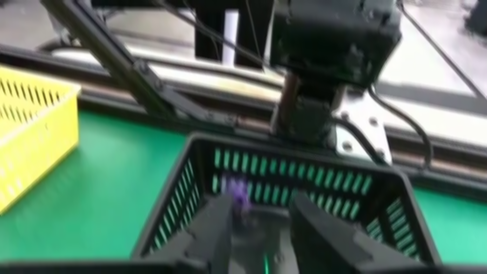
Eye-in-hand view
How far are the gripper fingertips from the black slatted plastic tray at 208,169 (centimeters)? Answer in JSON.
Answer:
{"value_cm": 11.4}
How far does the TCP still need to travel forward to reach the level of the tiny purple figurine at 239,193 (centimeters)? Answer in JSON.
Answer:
{"value_cm": 10.1}
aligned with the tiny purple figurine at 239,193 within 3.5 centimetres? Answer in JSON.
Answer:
{"value": false}
